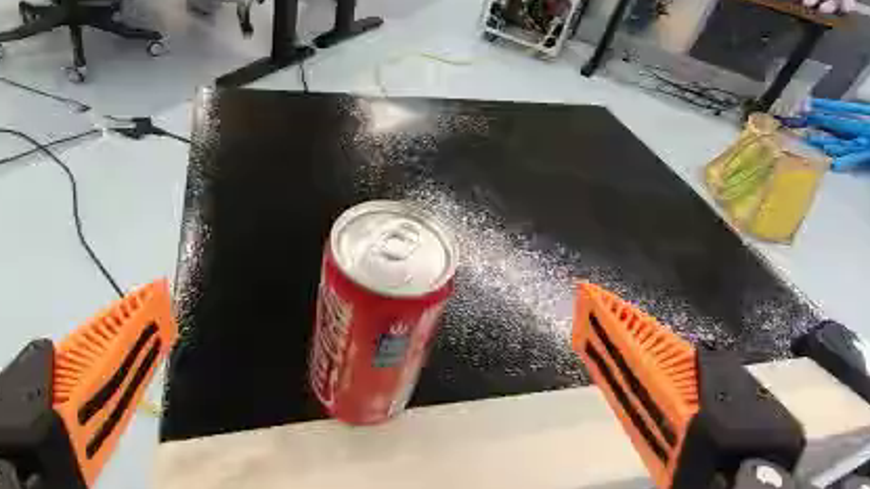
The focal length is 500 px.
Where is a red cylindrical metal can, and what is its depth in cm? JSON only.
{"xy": [367, 345], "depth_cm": 21.4}
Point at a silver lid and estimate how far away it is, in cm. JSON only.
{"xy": [393, 246], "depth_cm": 21.3}
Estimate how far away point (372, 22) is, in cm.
288.8
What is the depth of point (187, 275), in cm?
32.5
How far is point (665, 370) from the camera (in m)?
0.131
